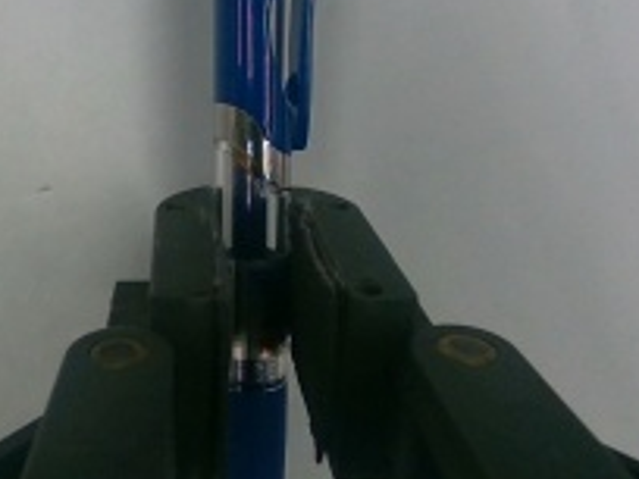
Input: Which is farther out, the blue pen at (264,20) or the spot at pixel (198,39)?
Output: the spot at pixel (198,39)
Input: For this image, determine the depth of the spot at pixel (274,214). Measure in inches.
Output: roughly 3.5in
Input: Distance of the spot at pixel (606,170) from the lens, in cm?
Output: roughly 13.7cm
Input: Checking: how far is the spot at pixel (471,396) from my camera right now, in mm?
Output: roughly 66mm
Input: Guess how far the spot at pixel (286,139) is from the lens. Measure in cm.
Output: roughly 9.0cm
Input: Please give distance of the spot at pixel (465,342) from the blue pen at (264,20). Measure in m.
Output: roughly 0.045m
